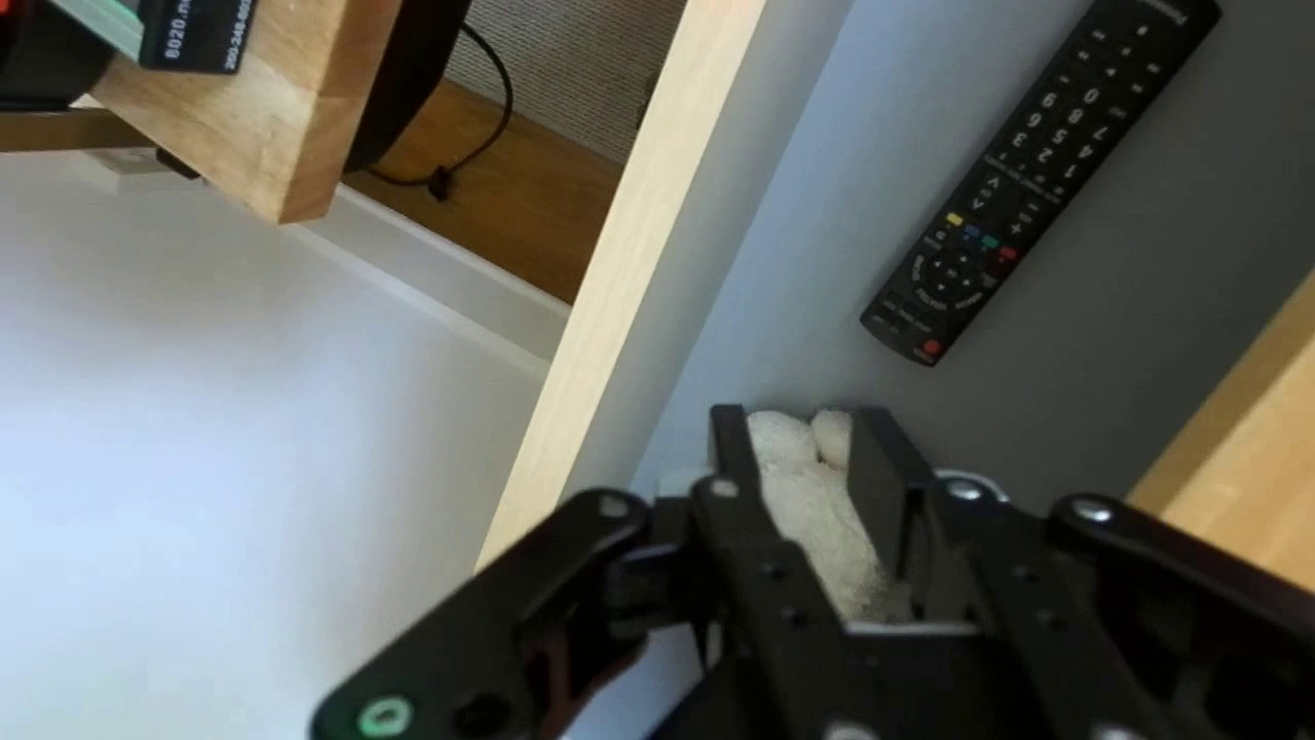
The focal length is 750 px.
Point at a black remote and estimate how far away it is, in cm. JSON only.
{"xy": [1134, 39], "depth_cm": 34.6}
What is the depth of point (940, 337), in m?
0.412
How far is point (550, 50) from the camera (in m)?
1.097
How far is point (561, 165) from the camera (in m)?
1.161
